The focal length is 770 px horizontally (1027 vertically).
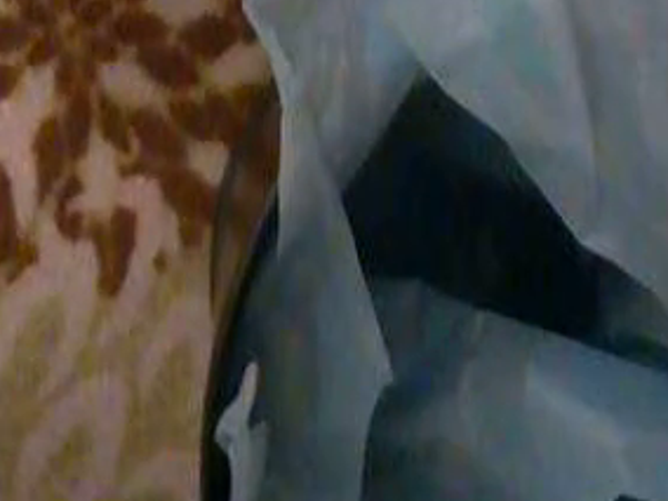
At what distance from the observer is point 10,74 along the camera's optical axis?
16.68 inches

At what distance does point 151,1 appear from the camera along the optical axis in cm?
42.9

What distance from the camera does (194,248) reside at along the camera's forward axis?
1.458 ft

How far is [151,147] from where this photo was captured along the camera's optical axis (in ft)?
1.430

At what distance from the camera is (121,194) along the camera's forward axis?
437 millimetres

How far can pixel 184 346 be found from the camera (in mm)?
449

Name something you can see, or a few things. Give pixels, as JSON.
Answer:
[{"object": "bag", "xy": [652, 231]}, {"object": "dark bin", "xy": [452, 219]}]

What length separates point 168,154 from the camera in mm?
438

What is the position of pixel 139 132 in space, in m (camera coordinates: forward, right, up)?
(0.435, -0.106, 0.049)

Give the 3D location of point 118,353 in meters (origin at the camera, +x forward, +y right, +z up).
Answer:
(0.445, -0.120, -0.044)

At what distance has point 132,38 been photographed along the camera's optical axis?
429 millimetres
